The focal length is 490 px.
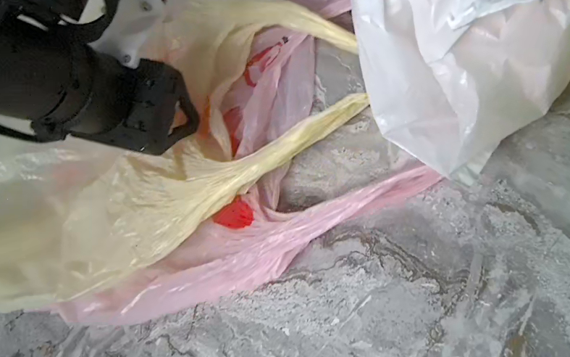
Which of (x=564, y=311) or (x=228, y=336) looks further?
(x=228, y=336)

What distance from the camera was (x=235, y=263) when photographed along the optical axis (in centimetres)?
42.5

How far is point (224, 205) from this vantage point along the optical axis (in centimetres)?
44.5

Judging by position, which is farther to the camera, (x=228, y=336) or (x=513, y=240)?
(x=228, y=336)

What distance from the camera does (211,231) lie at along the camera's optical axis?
17.73 inches

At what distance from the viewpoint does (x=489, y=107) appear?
272mm

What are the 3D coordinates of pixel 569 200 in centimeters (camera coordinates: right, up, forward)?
(18.2, -1.4, 28.6)

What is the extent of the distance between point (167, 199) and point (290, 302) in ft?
0.516

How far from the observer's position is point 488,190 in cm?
32.2

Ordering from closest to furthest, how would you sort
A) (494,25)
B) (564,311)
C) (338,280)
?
(494,25)
(564,311)
(338,280)

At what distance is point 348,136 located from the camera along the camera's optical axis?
414mm

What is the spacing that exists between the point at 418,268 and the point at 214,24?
0.318m

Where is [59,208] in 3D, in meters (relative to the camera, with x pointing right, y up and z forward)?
(-0.219, -0.024, 0.547)

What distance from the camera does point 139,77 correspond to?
15.21 inches

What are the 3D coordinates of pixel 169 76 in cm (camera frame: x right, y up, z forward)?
(-8.5, 7.5, 39.0)

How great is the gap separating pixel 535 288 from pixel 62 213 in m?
0.455

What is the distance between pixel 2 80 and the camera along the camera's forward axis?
30.0 cm

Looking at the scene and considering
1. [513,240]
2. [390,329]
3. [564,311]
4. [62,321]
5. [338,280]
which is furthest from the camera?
[62,321]

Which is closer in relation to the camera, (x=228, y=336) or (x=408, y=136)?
(x=408, y=136)

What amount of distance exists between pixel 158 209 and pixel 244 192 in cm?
8.7

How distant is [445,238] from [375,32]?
14.2cm

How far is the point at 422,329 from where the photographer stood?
31.4 centimetres

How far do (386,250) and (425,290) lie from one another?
4.1 cm
